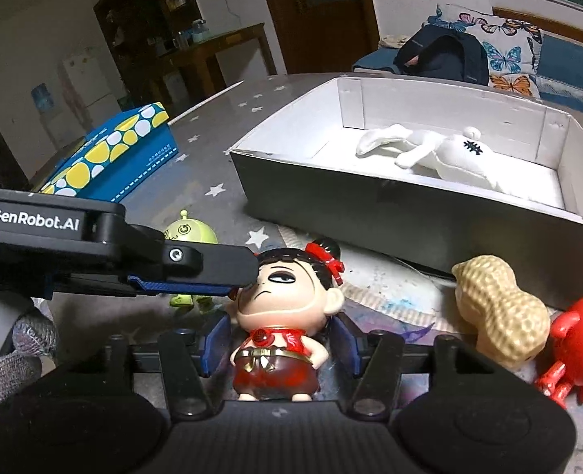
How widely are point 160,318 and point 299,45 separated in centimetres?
257.9

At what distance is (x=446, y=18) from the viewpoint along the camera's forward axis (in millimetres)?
1141

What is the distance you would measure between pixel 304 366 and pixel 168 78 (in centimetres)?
445.3

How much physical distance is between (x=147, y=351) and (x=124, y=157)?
1.214ft

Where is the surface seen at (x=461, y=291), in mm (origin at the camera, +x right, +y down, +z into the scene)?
(92, 29, 145)

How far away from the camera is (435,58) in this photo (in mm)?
988

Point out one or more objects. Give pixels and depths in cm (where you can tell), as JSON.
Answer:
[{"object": "white rabbit doll", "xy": [439, 155], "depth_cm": 21.3}, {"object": "white box", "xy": [382, 202], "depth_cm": 17.2}, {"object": "grey knitted sleeve", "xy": [4, 380]}, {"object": "blue-and-yellow carton", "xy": [116, 157], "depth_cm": 35.8}, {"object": "peanut toy", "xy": [498, 313], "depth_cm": 11.6}, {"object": "red-dressed doll", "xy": [280, 321], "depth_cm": 12.8}]

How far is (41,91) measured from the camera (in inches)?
106.16

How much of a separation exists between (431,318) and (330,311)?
0.08 m

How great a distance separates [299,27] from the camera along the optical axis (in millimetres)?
2082

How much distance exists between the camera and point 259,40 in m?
2.16

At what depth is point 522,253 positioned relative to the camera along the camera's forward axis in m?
0.13

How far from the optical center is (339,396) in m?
0.14

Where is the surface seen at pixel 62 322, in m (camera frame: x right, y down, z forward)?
(-0.229, 0.085, 0.232)

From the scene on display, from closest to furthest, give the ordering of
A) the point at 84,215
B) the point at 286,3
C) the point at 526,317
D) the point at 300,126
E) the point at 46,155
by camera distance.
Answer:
the point at 84,215, the point at 526,317, the point at 300,126, the point at 286,3, the point at 46,155

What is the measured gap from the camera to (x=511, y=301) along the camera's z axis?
0.11m

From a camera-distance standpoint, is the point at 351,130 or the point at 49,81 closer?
the point at 351,130

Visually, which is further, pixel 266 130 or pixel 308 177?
pixel 266 130
